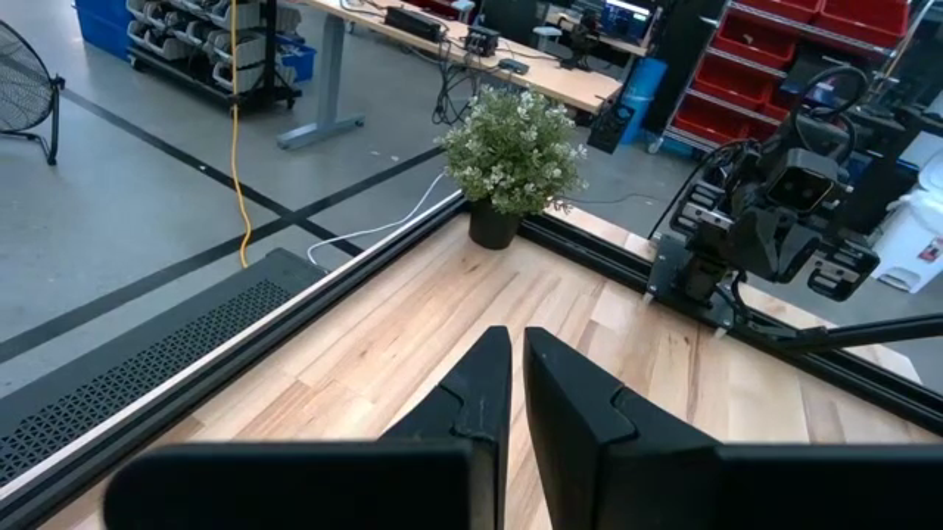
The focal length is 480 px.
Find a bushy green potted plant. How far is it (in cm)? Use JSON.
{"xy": [512, 155], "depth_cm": 59.4}
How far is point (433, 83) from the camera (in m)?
4.26
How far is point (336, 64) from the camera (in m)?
2.69
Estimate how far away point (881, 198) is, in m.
3.26
